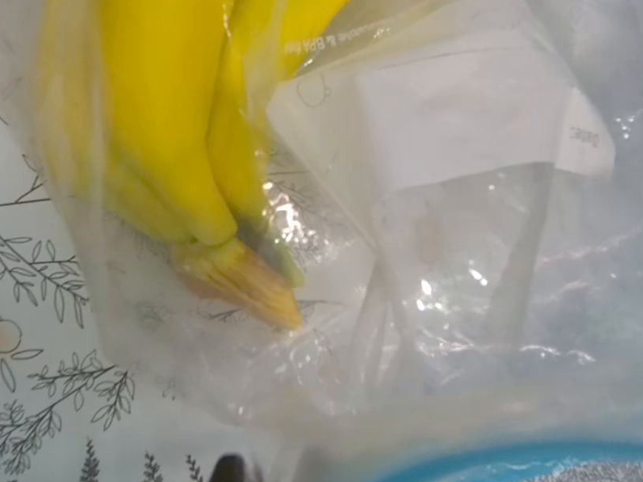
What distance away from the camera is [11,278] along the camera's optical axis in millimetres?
161

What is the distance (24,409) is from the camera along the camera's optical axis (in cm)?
15.8

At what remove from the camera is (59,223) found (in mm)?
168

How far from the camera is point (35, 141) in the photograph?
6.69 inches

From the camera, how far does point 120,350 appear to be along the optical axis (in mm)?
170

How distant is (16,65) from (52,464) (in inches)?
4.80

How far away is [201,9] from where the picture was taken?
13.3cm

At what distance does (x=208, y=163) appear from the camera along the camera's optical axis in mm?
143

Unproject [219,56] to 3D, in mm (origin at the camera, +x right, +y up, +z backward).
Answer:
(-28, 47, -139)

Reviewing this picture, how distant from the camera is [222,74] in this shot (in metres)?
0.141

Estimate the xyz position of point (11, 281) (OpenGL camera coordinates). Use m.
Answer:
(-0.098, -0.012, -0.161)

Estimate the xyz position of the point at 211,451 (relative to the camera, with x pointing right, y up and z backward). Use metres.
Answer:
(-0.036, -0.061, -0.175)

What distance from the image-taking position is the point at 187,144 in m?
0.135
